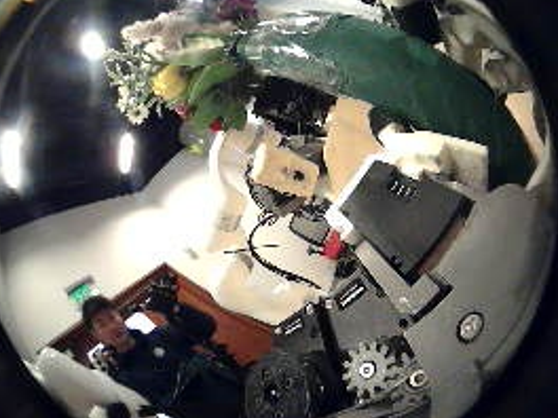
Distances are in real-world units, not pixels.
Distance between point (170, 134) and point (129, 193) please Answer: 57.4 in
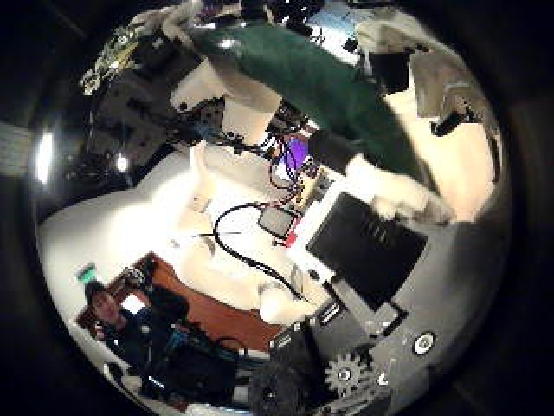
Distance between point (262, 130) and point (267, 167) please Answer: 95.6 in
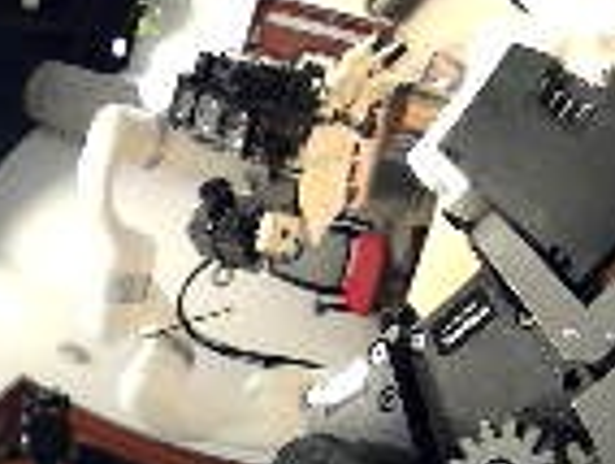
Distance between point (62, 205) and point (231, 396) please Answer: 77.4 in
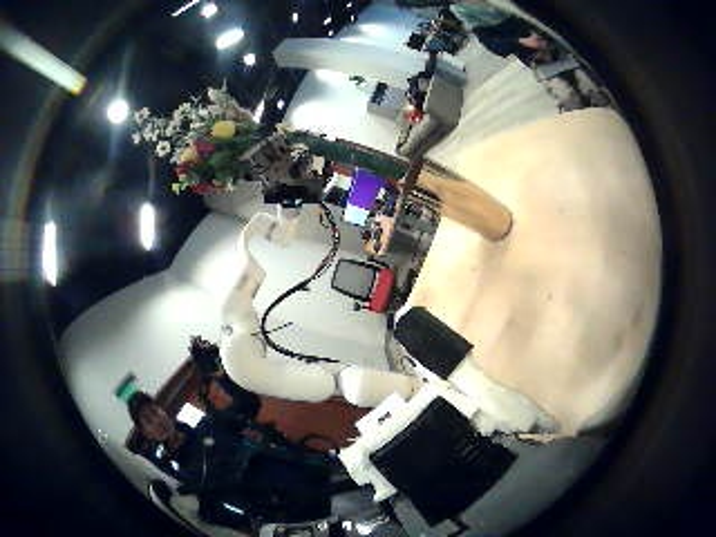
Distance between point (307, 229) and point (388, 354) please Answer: 85.2 in
